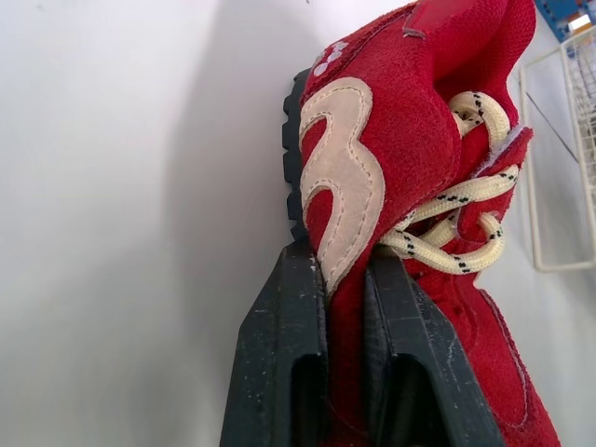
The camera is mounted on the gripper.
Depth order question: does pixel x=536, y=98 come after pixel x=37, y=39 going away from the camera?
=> Yes
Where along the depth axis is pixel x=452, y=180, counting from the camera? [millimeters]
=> From where the picture was taken, pixel x=452, y=180 is about 83 millimetres away.
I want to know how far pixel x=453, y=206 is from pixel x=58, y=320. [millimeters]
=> The distance of pixel x=453, y=206 from pixel x=58, y=320 is about 90 millimetres.
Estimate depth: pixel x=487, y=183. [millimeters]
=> Measured from the camera, pixel x=487, y=183 is 88 millimetres away.
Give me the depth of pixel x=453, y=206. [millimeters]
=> Pixel x=453, y=206 has a depth from the camera of 87 millimetres.
